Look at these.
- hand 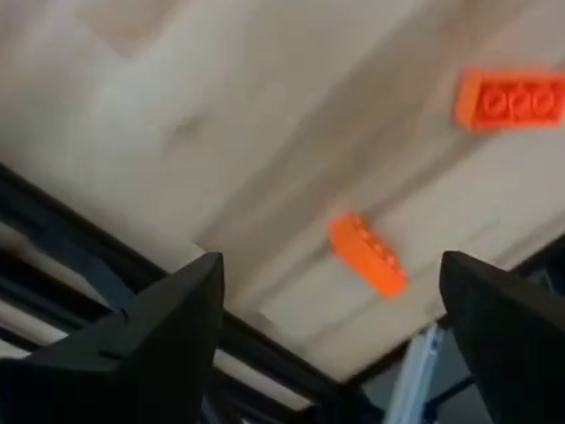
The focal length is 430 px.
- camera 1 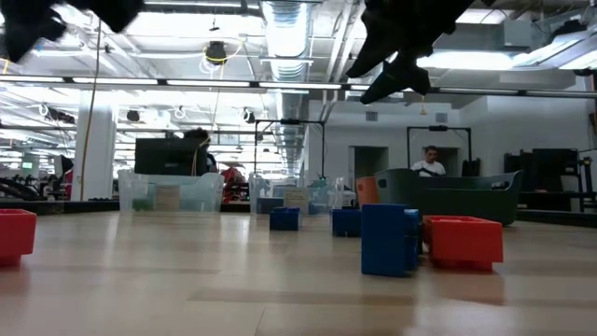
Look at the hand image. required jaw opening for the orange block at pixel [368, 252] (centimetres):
3.0
